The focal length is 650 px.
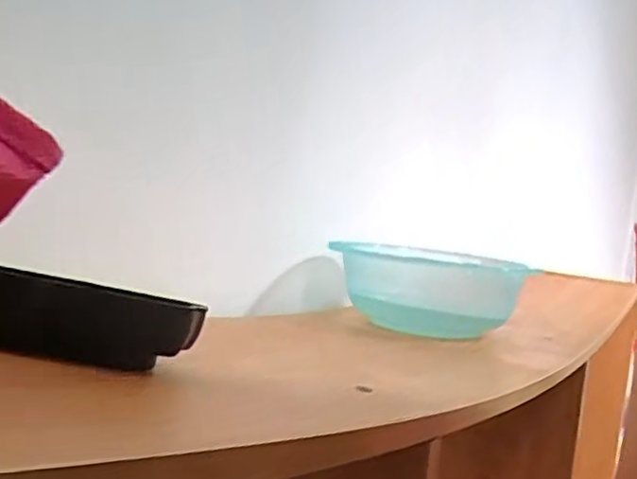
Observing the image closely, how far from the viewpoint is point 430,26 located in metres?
0.526

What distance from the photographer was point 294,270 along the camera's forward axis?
0.648 meters

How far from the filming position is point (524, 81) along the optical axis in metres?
0.673

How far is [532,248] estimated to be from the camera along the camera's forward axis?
790 mm

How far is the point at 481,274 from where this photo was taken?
0.545 m

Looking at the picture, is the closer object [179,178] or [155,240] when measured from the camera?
[179,178]

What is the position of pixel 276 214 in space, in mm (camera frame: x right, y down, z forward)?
(-34, -20, 529)

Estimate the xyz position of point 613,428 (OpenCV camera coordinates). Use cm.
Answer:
(26.8, 17.1, 58.9)

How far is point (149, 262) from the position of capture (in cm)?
47.5

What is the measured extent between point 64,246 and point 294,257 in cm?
23.5

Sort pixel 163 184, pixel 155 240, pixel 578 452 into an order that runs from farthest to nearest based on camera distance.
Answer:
1. pixel 578 452
2. pixel 155 240
3. pixel 163 184

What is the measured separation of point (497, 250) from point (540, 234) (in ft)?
0.247

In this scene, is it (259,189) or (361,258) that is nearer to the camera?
(259,189)

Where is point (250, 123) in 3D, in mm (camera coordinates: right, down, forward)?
(-43, -74, 412)

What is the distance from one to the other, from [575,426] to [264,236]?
1.153 ft

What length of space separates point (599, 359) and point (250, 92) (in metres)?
0.421

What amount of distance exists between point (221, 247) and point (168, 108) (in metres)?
0.200

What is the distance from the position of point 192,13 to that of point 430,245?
485 millimetres

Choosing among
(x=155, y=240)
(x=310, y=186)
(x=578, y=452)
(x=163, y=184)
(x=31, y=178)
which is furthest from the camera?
(x=578, y=452)

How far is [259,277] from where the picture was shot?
57.9cm

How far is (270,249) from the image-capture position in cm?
56.1

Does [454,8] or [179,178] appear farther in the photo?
[454,8]

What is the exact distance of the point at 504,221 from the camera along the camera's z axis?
29.08 inches
